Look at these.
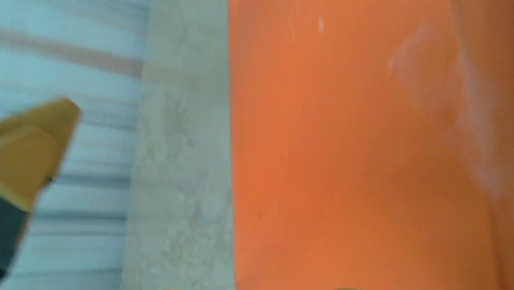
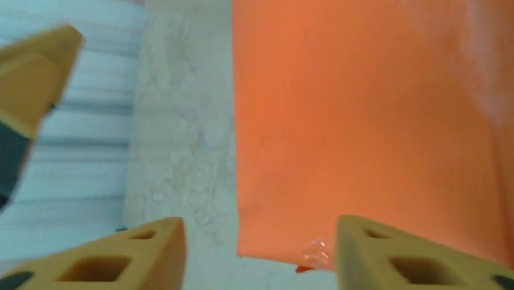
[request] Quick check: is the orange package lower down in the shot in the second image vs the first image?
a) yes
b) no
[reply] b
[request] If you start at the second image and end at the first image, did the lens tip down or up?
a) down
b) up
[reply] b
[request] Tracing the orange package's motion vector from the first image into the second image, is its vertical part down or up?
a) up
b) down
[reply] a
